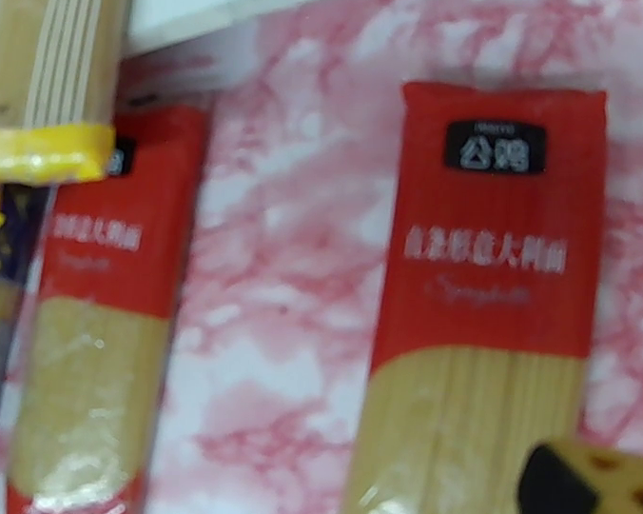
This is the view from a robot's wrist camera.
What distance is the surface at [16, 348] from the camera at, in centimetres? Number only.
34.8

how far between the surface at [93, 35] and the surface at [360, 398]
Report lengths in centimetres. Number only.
19.3

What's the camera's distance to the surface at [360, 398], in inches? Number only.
10.4

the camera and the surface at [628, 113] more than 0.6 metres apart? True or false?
False

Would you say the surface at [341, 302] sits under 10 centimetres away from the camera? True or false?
False

